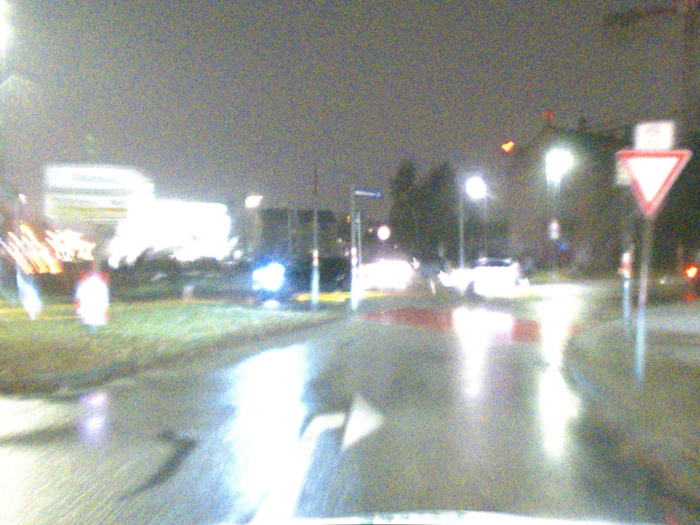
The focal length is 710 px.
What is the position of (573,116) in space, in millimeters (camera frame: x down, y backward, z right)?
(-1760, -8829, 2828)

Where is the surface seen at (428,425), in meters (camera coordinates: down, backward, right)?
(1.45, -6.55, 0.73)

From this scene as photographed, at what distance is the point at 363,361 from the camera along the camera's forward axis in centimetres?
1062

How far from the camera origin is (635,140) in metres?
8.61

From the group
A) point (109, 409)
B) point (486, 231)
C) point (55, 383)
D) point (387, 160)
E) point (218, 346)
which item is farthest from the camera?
point (387, 160)

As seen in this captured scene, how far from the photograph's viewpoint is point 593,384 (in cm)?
840

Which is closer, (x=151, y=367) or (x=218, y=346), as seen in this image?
(x=151, y=367)

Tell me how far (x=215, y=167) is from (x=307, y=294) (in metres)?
15.3

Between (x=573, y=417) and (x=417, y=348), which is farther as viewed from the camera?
(x=417, y=348)

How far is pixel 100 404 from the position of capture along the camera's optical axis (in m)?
7.45

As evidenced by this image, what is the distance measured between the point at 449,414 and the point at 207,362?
4605 mm

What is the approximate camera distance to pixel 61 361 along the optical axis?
30.8ft

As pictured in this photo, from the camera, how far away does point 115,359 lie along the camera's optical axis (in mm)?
9809

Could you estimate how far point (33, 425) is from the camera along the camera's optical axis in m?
6.79

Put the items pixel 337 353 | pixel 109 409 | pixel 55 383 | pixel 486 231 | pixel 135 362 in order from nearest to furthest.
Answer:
pixel 109 409
pixel 55 383
pixel 135 362
pixel 337 353
pixel 486 231

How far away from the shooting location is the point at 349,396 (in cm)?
807

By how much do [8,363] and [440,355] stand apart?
20.2 feet

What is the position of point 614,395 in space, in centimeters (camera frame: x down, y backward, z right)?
(133, -734, 279)

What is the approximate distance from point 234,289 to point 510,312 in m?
12.5

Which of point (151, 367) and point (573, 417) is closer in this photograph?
point (573, 417)

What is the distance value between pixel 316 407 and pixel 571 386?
10.6 feet

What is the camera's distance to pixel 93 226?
12.8m

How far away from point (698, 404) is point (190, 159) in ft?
30.3
